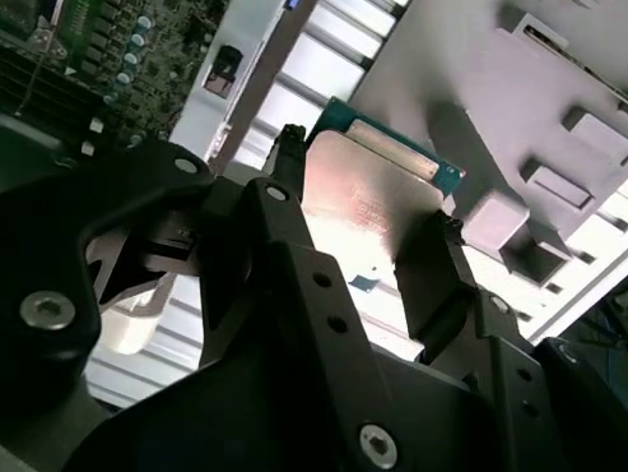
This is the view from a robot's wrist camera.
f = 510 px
**The spot at pixel x=457, y=21 or the spot at pixel x=449, y=399: which one is farther away from the camera?**
The spot at pixel x=457, y=21

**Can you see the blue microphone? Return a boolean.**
False

**Guess how far the cpu is from the lens. Write "null" for anything that's not in the picture.**
~5.8 in

